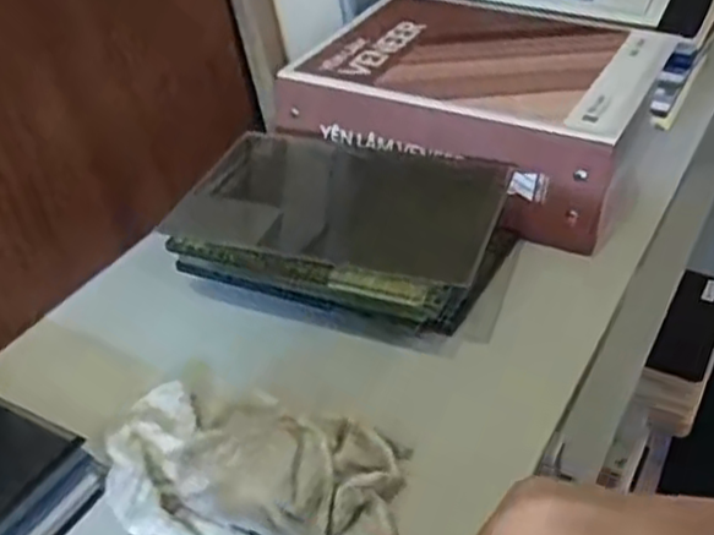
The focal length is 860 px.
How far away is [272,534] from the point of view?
357 mm

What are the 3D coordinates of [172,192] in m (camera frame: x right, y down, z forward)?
(-0.119, -0.048, 0.552)

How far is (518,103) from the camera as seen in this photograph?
536 millimetres

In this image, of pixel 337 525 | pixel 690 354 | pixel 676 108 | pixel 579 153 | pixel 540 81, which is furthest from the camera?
pixel 690 354

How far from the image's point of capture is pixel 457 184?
528 mm

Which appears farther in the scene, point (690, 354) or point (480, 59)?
point (690, 354)

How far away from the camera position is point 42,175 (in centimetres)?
47.6

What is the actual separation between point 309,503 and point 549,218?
24.6 centimetres

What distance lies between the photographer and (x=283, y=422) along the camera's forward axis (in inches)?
15.07

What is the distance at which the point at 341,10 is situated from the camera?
26.77 inches

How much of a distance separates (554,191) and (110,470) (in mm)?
294

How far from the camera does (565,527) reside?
169 millimetres

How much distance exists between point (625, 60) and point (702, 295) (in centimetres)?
89.7

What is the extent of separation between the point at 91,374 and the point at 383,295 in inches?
5.97

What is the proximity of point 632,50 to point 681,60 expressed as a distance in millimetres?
42

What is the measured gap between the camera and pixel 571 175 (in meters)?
0.51

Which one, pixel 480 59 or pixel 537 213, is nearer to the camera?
pixel 537 213

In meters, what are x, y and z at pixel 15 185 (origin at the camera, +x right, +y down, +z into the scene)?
(-0.184, -0.044, 0.464)

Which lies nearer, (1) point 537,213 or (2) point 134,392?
(2) point 134,392

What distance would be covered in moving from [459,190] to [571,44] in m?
0.15

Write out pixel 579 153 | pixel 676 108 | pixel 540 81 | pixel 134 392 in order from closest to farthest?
pixel 134 392, pixel 579 153, pixel 540 81, pixel 676 108

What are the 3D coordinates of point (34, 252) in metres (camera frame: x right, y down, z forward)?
(-0.179, -0.008, 0.478)

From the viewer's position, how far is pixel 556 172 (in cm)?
50.9
